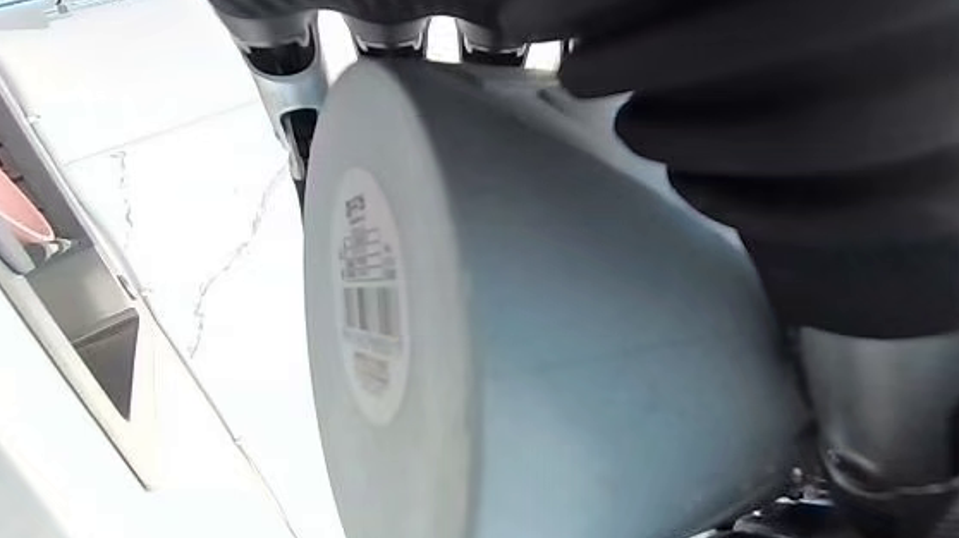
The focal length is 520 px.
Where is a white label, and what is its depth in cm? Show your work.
Position in the image: (368, 287)
Endpoints: (364, 170), (376, 422)
Apparent size = sqrt((376 - 364)^2 + (422 - 170)^2) = 252 px
True size ≈ 4.3 cm
Depth = focal length * true size / apparent size = 520 * 4.3 / 252 = 8.9 cm
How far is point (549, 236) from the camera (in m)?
0.069
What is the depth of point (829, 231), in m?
0.059
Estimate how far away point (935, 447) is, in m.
0.070
